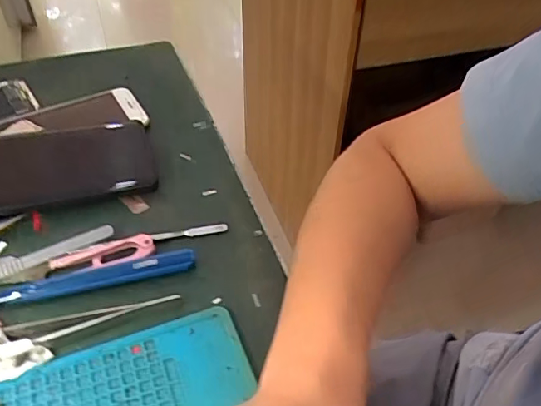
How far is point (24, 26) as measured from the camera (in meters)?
2.19

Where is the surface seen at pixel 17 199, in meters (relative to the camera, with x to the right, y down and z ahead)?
(-0.212, -0.003, 0.419)

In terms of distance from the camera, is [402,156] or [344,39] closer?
[402,156]

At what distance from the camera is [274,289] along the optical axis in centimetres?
32.9

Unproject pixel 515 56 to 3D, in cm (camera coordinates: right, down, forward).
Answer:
(15.2, -9.0, 30.5)

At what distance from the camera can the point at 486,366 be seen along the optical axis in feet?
1.60

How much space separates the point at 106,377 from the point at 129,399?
20mm

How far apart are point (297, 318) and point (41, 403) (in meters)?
0.15

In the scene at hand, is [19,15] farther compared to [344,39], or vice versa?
[19,15]

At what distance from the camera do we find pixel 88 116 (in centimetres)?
46.6

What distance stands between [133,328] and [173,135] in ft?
0.63

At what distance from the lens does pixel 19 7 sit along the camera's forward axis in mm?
2062

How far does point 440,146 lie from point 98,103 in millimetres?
311

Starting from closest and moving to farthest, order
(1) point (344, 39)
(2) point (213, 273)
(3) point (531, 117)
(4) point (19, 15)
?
(3) point (531, 117)
(2) point (213, 273)
(1) point (344, 39)
(4) point (19, 15)

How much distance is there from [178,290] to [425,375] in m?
0.33

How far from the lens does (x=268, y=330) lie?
30.9cm

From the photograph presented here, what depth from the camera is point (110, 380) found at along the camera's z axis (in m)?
0.28

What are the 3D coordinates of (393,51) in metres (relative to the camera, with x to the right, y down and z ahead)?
(0.193, -0.236, 0.774)

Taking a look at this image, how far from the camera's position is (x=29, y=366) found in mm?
291

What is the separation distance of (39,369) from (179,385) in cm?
8.1

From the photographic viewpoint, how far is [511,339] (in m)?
0.50

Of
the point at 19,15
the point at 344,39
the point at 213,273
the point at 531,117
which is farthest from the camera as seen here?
the point at 19,15
